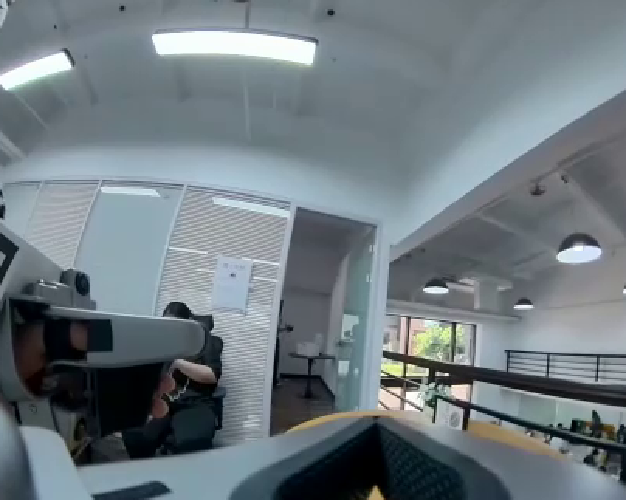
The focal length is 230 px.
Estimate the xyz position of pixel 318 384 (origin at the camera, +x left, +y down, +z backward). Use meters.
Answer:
(-0.004, 2.435, -3.849)

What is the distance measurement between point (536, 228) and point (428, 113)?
9.972 ft

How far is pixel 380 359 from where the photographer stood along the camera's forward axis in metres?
1.884

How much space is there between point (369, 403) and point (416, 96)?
3021 millimetres

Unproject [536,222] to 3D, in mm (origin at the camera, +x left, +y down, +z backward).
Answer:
(-3657, -694, -2855)

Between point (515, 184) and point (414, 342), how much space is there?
508.7cm

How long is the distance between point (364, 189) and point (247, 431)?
8.230 ft

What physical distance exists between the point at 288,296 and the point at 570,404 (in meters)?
6.836

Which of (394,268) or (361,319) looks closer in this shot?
(361,319)

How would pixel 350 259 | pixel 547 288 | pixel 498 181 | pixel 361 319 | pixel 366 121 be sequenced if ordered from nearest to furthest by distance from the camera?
pixel 498 181 → pixel 361 319 → pixel 366 121 → pixel 350 259 → pixel 547 288

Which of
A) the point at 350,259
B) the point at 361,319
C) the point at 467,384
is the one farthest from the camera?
the point at 467,384

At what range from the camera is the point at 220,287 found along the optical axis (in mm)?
1978

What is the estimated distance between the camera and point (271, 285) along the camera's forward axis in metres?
2.032

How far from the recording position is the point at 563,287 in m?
3.350

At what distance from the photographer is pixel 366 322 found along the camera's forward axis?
205.1 centimetres

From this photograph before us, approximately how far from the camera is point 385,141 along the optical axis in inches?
103.97

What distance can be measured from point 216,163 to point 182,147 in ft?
1.492

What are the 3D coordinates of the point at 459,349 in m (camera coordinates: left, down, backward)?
(-3.912, 2.612, -5.071)

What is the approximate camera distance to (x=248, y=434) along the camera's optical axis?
1.605m

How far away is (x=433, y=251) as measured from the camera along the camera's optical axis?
15.261 ft

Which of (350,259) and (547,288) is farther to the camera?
(547,288)

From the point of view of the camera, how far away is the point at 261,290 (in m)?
2.009

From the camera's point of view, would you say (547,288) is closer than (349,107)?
No
